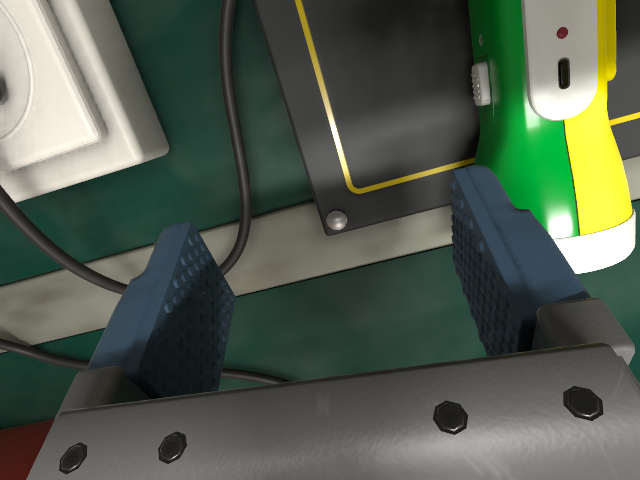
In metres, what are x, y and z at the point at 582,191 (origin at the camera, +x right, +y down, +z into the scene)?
(0.085, -0.016, 0.130)

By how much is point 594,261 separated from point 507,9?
85 mm

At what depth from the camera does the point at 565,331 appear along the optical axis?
0.226 ft

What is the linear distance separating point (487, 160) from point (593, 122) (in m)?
0.033

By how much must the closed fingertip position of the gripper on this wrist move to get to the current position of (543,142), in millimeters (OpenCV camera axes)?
(70, -32, 0)

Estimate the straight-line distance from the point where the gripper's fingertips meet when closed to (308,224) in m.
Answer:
0.075

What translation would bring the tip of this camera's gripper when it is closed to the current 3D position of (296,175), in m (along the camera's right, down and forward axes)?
(-0.014, -0.032, 0.066)

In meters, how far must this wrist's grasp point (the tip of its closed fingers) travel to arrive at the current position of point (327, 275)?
0.086

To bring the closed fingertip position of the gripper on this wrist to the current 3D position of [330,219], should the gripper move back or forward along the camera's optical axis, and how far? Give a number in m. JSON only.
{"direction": "forward", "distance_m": 0.061}

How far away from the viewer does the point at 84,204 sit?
21.1 cm

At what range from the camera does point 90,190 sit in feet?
0.683

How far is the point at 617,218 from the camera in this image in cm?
13.3

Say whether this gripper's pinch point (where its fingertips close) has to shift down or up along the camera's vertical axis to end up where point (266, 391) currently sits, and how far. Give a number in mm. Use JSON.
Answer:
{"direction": "down", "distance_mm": 25}

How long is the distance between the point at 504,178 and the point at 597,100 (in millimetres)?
35

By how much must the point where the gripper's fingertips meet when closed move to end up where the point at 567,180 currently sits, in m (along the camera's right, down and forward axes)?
(0.077, -0.020, -0.001)

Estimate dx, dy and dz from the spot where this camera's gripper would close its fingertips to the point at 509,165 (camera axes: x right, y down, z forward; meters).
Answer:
(0.061, -0.026, 0.006)

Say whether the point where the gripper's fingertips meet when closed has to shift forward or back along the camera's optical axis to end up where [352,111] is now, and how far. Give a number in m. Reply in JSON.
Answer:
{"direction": "forward", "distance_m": 0.046}

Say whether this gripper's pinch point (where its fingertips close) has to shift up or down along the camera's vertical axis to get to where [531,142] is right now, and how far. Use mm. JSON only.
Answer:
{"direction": "up", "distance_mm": 32}

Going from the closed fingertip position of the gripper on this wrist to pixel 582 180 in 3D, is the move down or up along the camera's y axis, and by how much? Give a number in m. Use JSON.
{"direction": "up", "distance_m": 0.020}

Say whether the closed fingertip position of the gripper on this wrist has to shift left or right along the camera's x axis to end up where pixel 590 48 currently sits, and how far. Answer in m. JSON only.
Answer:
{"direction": "right", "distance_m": 0.078}
